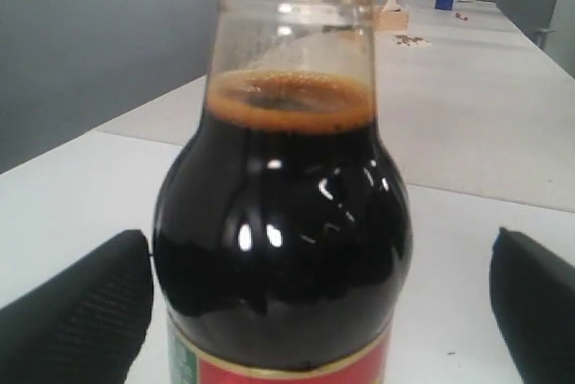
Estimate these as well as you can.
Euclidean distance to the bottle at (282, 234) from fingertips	2.3 cm
